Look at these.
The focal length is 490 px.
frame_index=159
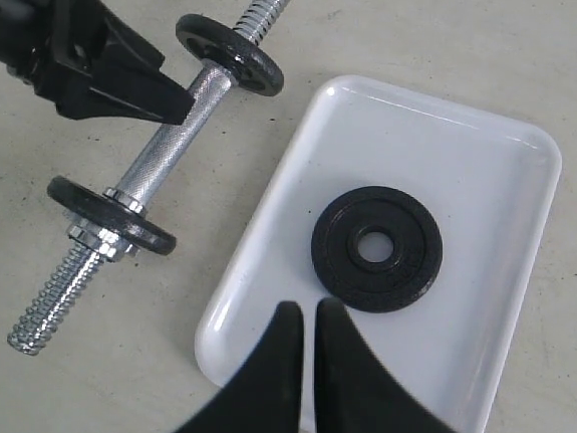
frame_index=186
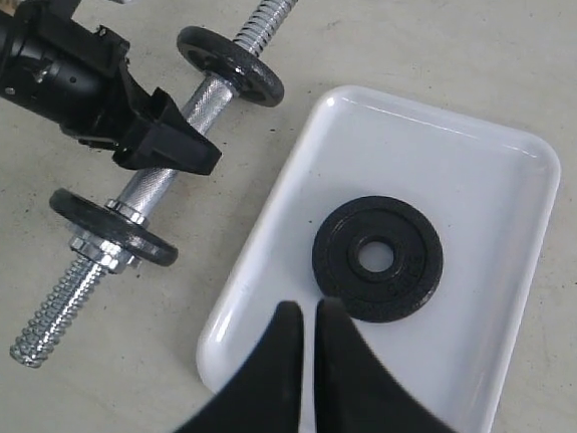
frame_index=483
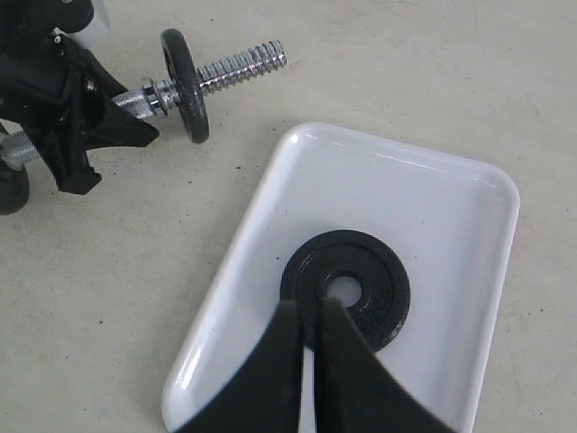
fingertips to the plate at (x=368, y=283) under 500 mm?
yes

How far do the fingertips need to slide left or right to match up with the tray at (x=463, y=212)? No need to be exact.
122 mm to the right.

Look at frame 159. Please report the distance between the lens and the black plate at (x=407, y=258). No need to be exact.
Estimated at 350 mm.

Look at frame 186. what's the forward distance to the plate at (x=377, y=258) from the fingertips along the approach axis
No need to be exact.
Close to 227 mm.

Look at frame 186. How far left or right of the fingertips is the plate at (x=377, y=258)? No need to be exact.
About 53 mm to the right, I think.

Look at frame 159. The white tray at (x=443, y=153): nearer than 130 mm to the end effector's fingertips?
no

